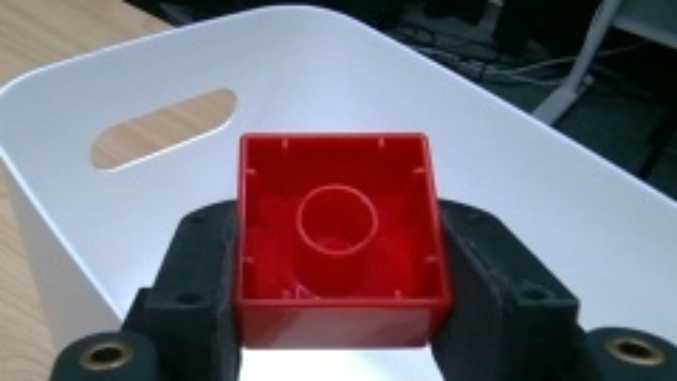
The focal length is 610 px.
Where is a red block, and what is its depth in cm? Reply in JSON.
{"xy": [339, 269], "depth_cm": 9.2}
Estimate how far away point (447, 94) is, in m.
0.269
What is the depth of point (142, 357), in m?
0.066
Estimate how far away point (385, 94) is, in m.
0.294
